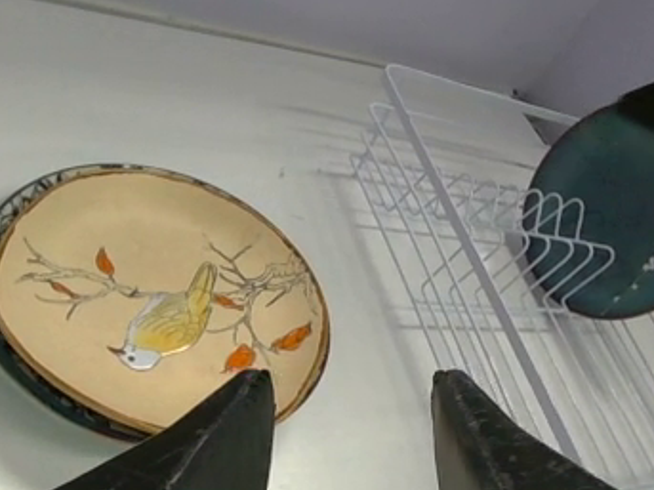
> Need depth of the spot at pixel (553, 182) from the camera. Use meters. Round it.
0.74 m
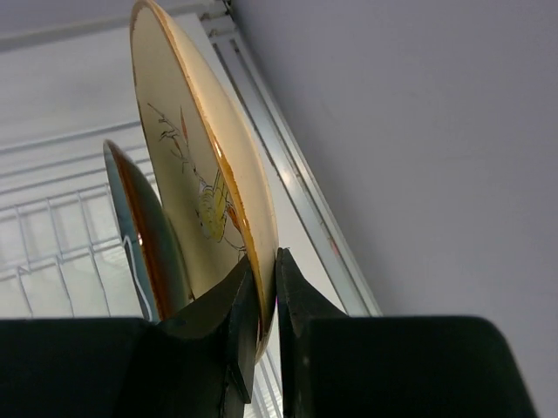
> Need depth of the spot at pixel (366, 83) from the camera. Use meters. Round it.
0.33 m
